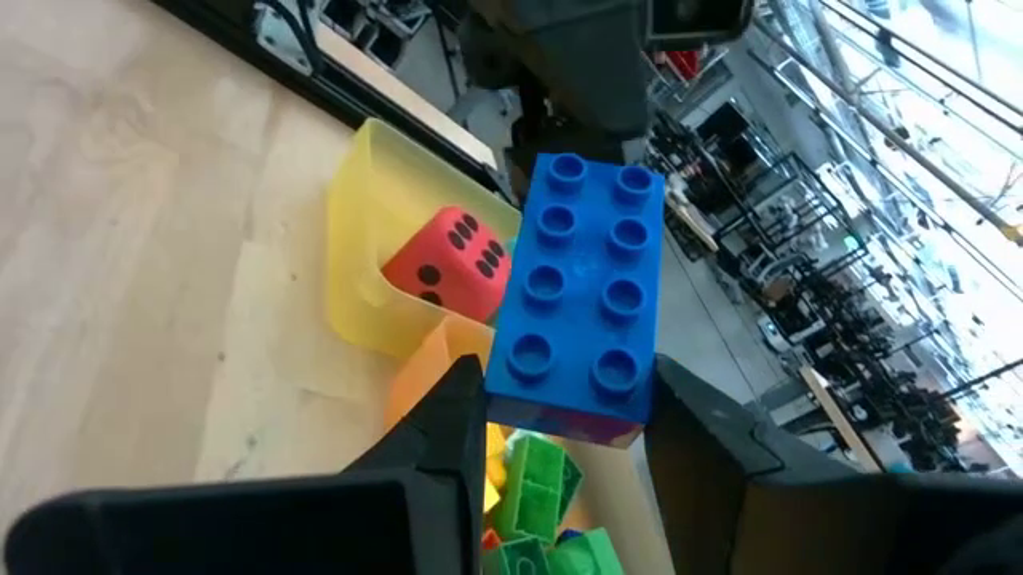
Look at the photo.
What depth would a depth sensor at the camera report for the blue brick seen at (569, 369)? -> 0.100 m
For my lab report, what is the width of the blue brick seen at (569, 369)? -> 0.031 m
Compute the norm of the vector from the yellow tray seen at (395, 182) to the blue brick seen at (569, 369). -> 0.392 m
